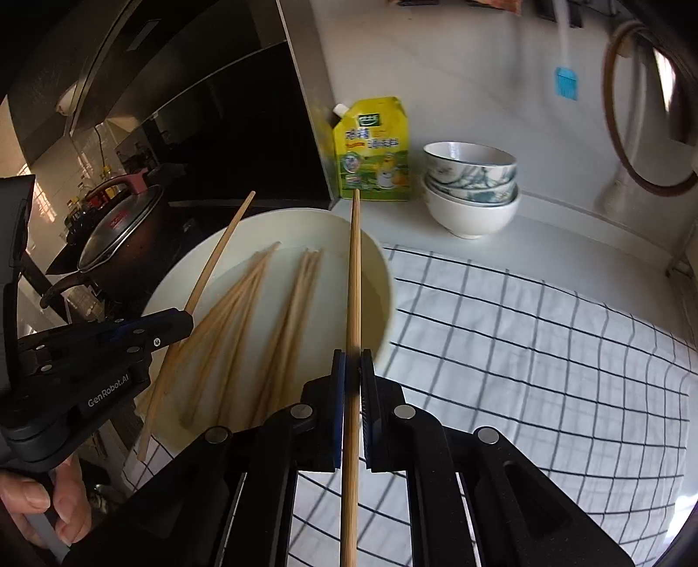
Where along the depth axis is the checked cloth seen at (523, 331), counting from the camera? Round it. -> 9 inches
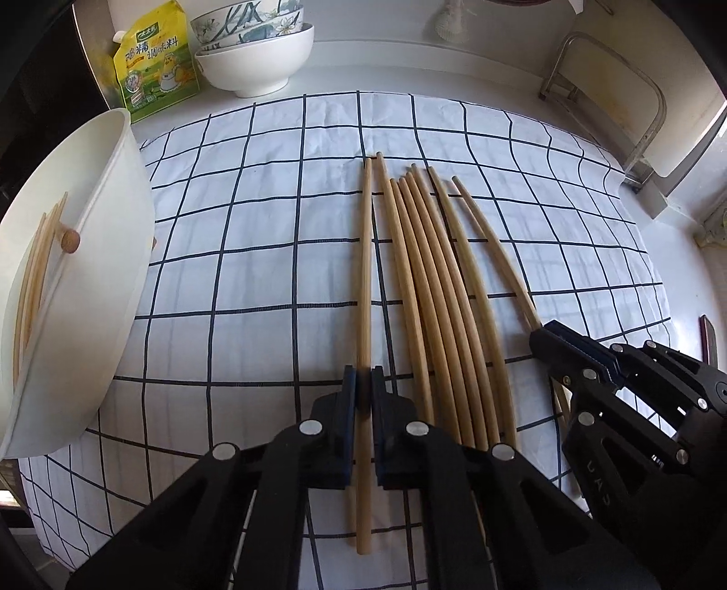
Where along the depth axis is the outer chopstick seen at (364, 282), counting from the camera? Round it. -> 6 inches
